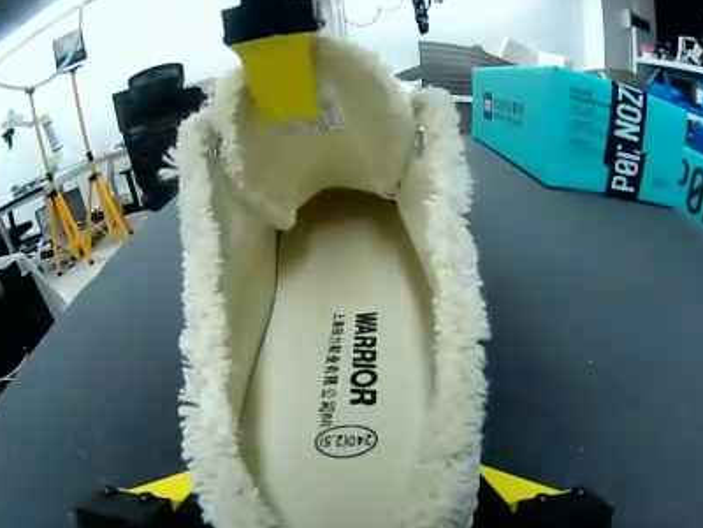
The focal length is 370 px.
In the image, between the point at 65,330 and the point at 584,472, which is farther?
the point at 65,330

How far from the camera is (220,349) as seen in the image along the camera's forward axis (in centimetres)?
7.9

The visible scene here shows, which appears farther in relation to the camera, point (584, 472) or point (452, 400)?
point (584, 472)

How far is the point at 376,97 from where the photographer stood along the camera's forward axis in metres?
0.118

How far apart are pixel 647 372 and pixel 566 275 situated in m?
0.091

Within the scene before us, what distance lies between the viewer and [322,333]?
0.119 metres

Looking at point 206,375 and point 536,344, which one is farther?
point 536,344

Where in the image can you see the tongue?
(317, 171)

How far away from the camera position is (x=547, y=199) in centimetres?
34.9

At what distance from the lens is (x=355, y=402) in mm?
94

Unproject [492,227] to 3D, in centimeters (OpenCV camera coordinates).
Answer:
(11.1, -3.1, 27.8)

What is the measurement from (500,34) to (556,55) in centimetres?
54.3

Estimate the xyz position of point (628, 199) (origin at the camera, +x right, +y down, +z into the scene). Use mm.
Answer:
(350, -100, 372)

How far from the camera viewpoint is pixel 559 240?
25.9cm

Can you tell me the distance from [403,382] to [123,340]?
167 mm

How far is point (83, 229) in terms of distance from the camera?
8.777 feet

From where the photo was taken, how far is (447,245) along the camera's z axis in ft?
0.287

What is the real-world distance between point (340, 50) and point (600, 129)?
1.238ft
